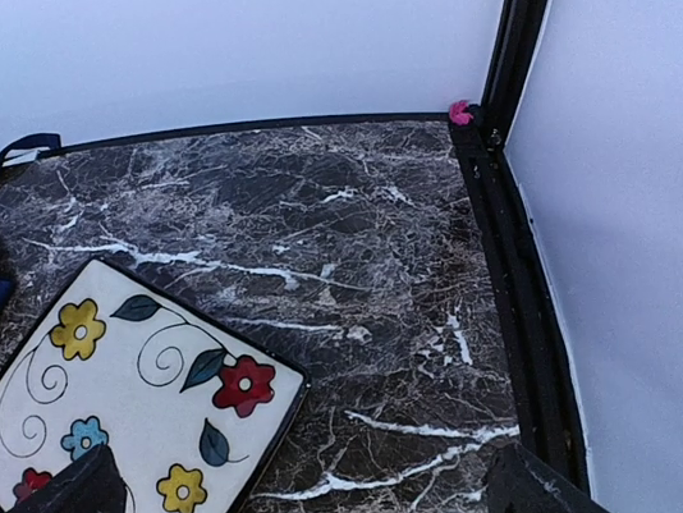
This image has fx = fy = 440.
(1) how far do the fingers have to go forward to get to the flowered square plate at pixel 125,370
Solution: I'd say 0.162m.
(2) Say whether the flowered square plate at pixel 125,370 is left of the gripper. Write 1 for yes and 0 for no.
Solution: 1
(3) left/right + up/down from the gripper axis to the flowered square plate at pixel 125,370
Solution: Move 0.129m to the left and 0.109m down.
